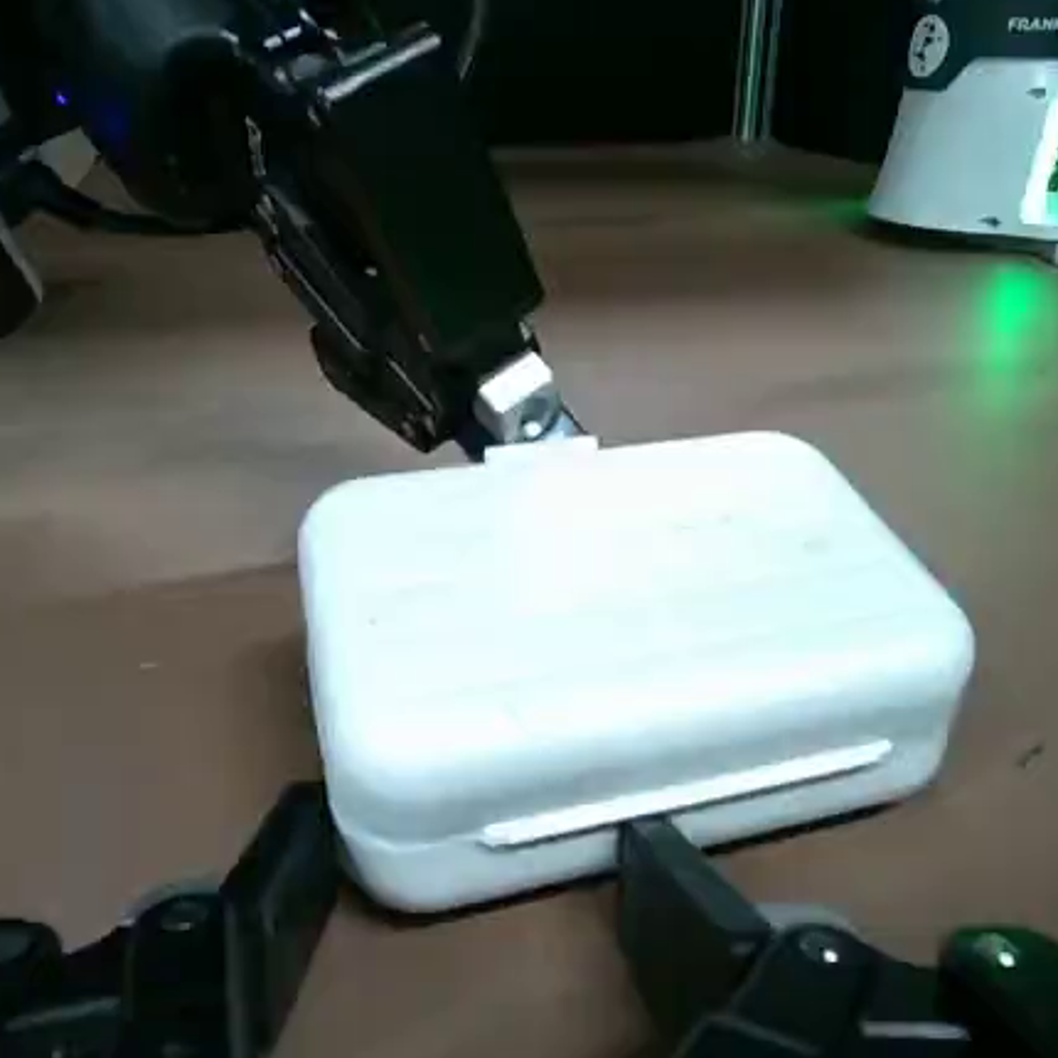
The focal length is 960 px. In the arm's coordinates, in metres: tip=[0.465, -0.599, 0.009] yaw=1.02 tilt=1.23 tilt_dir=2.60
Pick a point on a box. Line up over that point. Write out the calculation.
Box: at (608, 621)
Where the gripper would land: (487, 832)
Offset right in the image ~ 0.020 m
Offset up in the image ~ 0.011 m
Image right, in the arm's axes = (cos(yaw), sin(yaw)) = (cos(1.02), sin(1.02)) = (0.523, 0.852)
Image up, in the arm's axes = (-sin(yaw), cos(yaw)) = (-0.852, 0.523)
Move = offset right * image right + offset up * image up = 0.020 * (0.523, 0.852) + 0.011 * (-0.852, 0.523) = (0.001, 0.023) m
Target = tip + move = (0.465, -0.599) + (0.001, 0.023) = (0.466, -0.576) m
Length of the move = sqrt(0.001**2 + 0.023**2) = 0.023 m
Lined up to begin with (within 0.02 m)? 0.023 >= 0.02, so no
